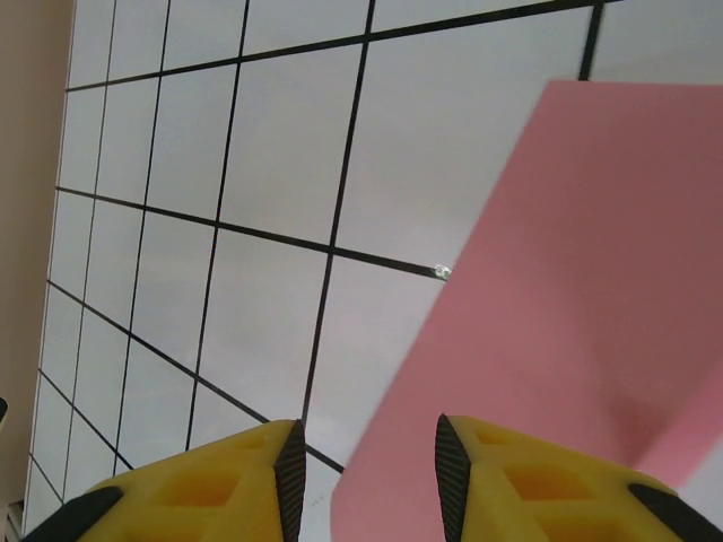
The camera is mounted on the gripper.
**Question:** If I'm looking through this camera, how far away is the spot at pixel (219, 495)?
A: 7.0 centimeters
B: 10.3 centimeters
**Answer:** A

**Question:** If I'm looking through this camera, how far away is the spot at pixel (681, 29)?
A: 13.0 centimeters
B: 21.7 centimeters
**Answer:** A

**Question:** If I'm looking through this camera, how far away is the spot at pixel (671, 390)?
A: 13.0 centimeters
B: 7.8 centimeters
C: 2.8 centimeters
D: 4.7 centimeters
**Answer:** A

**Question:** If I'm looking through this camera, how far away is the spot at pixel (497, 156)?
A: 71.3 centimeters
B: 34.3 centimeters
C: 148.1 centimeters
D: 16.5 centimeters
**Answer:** D

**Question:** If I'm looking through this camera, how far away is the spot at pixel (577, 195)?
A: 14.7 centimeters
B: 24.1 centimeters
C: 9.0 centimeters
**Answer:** A

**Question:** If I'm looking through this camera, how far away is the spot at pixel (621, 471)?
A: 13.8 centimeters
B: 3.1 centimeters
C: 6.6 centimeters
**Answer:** C

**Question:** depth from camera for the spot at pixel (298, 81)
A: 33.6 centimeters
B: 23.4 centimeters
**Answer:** B

